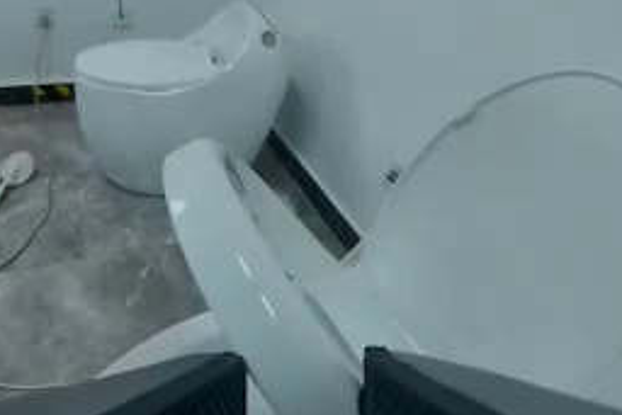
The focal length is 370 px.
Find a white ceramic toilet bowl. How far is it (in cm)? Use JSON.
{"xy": [146, 98], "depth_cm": 92.7}
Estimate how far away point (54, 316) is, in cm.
75.3
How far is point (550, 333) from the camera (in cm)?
33.5
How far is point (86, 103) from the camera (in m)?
0.946
